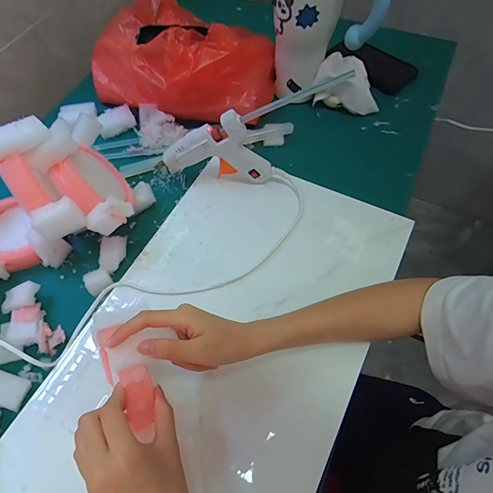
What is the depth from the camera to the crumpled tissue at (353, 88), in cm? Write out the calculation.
Opposite edges: (312, 105), (377, 105)
True span across the view ≈ 10.5 cm
Apparent span = 377 − 312 = 65 px
Focal length ≈ 340 px
Depth = focal length × true span / apparent span = 340 × 10.5 / 65 = 54.9 cm
